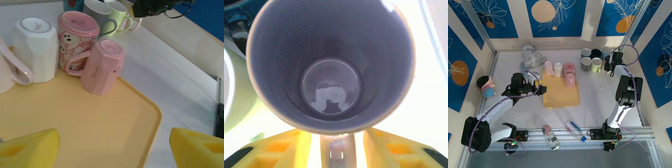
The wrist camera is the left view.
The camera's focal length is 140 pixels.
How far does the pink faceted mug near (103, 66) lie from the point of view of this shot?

I'd estimate 266 mm.

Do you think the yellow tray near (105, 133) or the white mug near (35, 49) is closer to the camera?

The white mug, I think.

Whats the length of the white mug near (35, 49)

Estimated 124 mm.

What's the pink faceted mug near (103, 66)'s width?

Best guess: 86 mm.

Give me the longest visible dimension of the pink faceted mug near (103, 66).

Around 122 mm long.

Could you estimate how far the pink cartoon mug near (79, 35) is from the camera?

About 263 mm from the camera.

